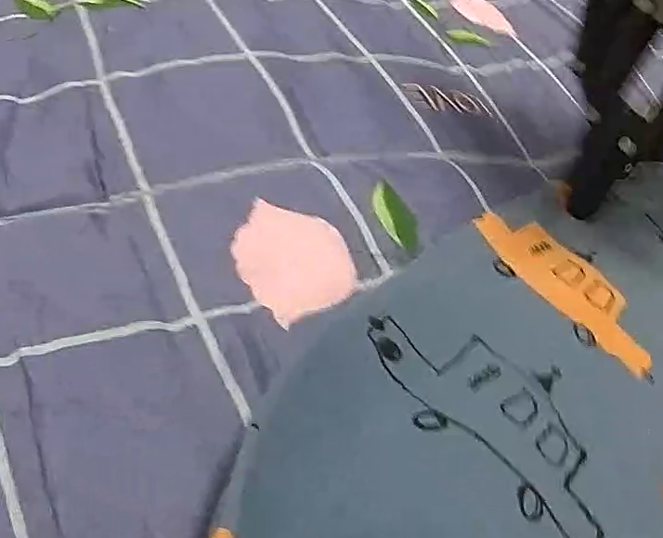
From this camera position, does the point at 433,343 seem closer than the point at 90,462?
No

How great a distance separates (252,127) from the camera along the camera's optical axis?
276mm

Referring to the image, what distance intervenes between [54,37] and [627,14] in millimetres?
254

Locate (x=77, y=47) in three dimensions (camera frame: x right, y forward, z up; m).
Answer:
(-0.109, 0.291, 0.106)

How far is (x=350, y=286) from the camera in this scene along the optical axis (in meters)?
0.23

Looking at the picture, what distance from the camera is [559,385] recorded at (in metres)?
0.23

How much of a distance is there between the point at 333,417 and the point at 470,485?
4.5 cm

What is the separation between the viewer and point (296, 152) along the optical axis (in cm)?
27.2

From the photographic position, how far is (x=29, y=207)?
0.22 m

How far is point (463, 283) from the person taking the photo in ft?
0.82

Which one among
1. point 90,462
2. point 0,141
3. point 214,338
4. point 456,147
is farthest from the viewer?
point 456,147

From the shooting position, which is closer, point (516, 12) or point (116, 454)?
point (116, 454)

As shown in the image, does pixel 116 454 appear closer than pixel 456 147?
Yes

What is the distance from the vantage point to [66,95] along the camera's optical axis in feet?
0.87

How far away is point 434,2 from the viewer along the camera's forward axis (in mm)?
430

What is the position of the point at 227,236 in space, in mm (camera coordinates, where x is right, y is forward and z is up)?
(-34, 231, 11)

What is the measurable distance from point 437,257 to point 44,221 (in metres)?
0.14

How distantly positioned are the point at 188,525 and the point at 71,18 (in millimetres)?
258

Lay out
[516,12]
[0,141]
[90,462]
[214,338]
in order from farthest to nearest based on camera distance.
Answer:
[516,12], [0,141], [214,338], [90,462]

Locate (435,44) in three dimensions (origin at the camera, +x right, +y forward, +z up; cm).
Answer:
(6.2, 38.3, 13.0)

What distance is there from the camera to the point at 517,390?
8.78 inches

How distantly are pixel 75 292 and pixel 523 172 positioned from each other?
0.21 m

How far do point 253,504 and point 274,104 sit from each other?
0.594ft
